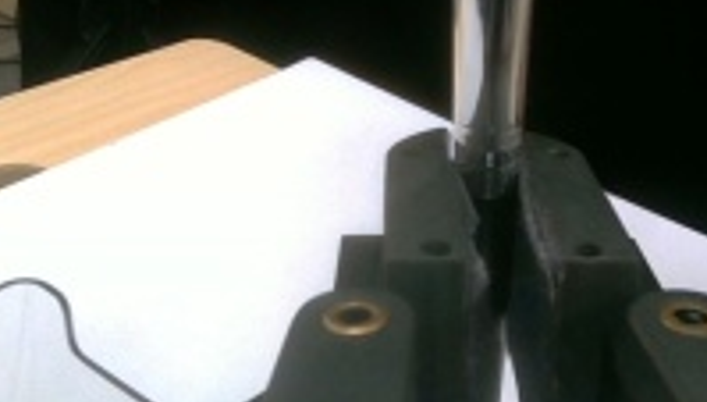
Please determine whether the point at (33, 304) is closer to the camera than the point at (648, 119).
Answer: Yes.
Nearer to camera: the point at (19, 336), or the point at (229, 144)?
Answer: The point at (19, 336).
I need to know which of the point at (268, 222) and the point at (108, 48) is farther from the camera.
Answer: The point at (108, 48).
